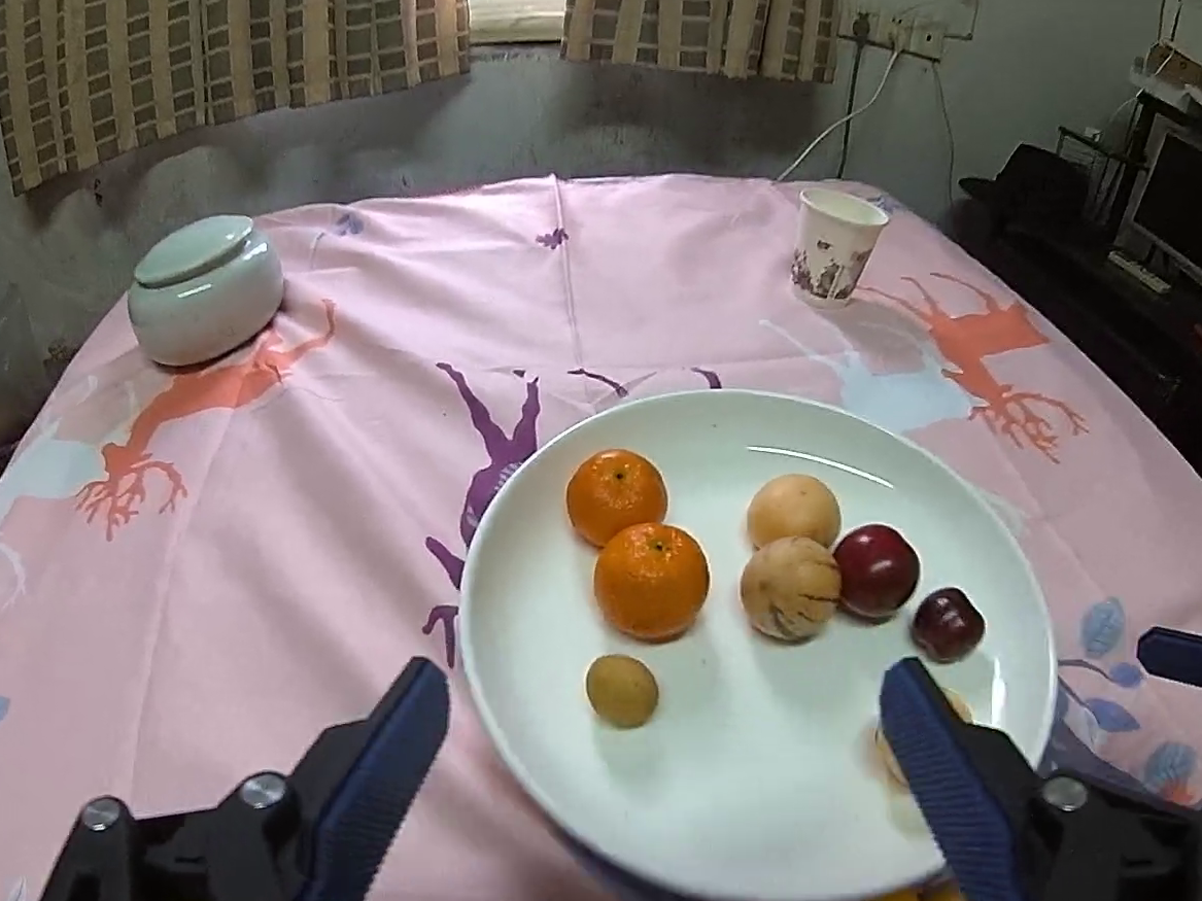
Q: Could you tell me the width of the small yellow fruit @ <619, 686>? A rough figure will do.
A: About 0.03 meters.
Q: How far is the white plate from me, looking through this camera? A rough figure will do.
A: About 0.22 meters.
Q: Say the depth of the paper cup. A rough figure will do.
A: About 0.43 meters.
